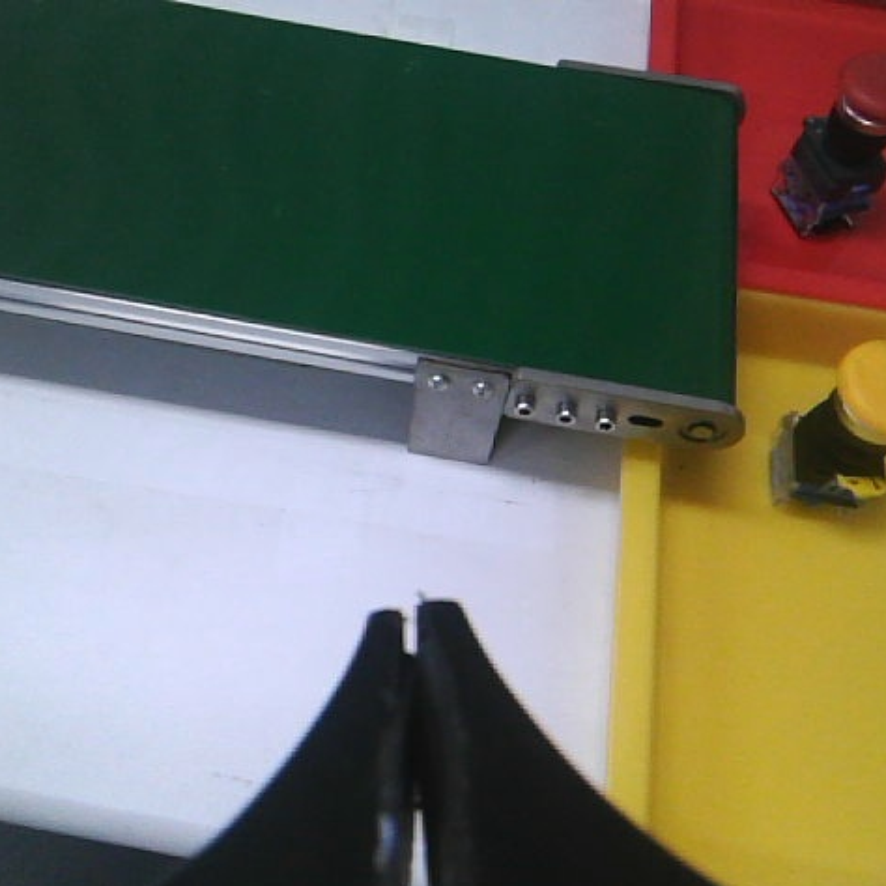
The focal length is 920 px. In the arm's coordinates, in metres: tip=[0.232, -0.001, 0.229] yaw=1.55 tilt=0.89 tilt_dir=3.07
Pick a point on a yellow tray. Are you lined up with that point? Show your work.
Yellow tray: pixel (814, 700)
Where the gripper would land, going straight down: (390, 858)
Error right in the image ≈ 0.153 m
Error up in the image ≈ 0.051 m
Image right, in the arm's axes = (cos(yaw), sin(yaw)) = (cos(1.55), sin(1.55)) = (0.021, 1.000)
Image up, in the arm's axes = (-sin(yaw), cos(yaw)) = (-1.000, 0.021)
Move = error right × image right + error up × image up = 0.153 × (0.021, 1.000) + 0.051 × (-1.000, 0.021) = (-0.048, 0.154) m
Goal = tip + move = (0.232, -0.001) + (-0.048, 0.154) = (0.184, 0.153) m
Distance to move = √((-0.048)² + 0.154²) = 0.161 m
Lined up (within 0.02 m)? 0.161 ≥ 0.02, so no
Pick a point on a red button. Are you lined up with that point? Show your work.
Red button: pixel (885, 85)
Where the gripper would land, going straight down: (390, 858)
Error right in the image ≈ 0.199 m
Error up in the image ≈ 0.277 m
Image right, in the arm's axes = (cos(yaw), sin(yaw)) = (cos(1.55), sin(1.55)) = (0.021, 1.000)
Image up, in the arm's axes = (-sin(yaw), cos(yaw)) = (-1.000, 0.021)
Move = error right × image right + error up × image up = 0.199 × (0.021, 1.000) + 0.277 × (-1.000, 0.021) = (-0.273, 0.205) m
Goal = tip + move = (0.232, -0.001) + (-0.273, 0.205) = (-0.041, 0.204) m
Distance to move = √((-0.273)² + 0.205²) = 0.341 m
Lined up (within 0.02 m)? 0.341 ≥ 0.02, so no
